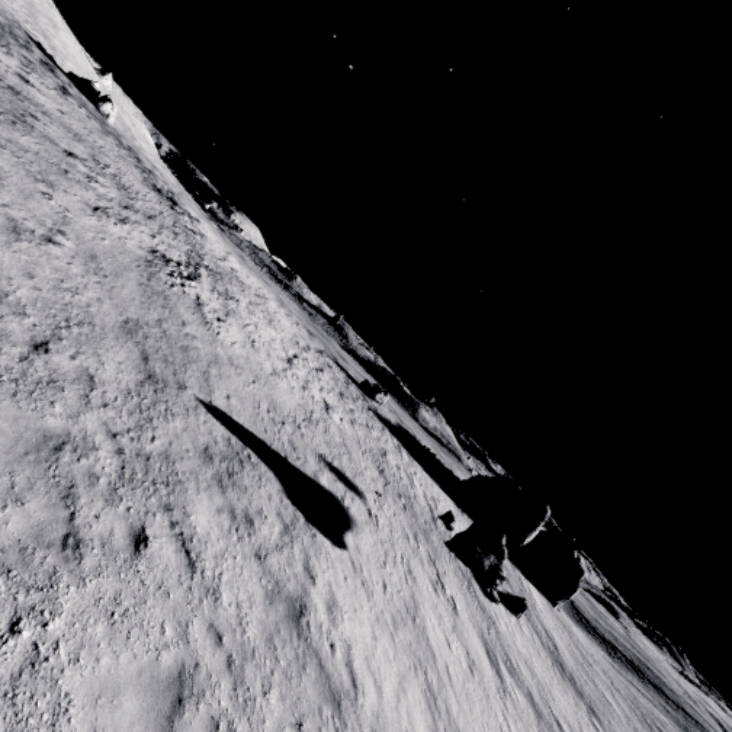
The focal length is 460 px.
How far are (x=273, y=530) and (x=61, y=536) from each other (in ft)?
18.3

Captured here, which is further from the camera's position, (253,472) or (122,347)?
(253,472)

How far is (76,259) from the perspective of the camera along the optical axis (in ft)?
41.9

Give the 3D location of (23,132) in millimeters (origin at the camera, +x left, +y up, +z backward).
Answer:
(10317, 7038, -15145)

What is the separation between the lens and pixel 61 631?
568 centimetres

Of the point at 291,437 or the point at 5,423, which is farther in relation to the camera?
the point at 291,437

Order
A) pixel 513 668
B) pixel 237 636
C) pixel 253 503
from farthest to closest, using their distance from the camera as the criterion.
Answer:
pixel 513 668
pixel 253 503
pixel 237 636

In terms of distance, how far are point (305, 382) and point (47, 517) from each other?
18.1 metres

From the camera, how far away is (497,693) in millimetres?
17789

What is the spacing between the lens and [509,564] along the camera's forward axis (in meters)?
44.5

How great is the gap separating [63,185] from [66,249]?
3.86 m

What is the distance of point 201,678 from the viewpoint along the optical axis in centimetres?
682

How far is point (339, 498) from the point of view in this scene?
17.1 m

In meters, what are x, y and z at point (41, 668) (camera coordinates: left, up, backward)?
(3.52, -3.32, -5.23)

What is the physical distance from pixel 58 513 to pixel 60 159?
46.2ft

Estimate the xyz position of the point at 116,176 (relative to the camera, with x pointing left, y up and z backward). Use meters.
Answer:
(10.32, 7.87, -20.50)

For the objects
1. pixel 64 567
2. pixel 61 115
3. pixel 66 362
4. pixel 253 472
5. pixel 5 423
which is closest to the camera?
pixel 64 567

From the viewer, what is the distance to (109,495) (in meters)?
7.84

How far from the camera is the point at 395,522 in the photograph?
21515 mm

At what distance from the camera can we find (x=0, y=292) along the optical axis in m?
9.19

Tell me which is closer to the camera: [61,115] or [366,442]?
[61,115]

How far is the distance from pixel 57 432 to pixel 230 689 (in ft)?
16.1

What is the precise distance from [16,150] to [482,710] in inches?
888
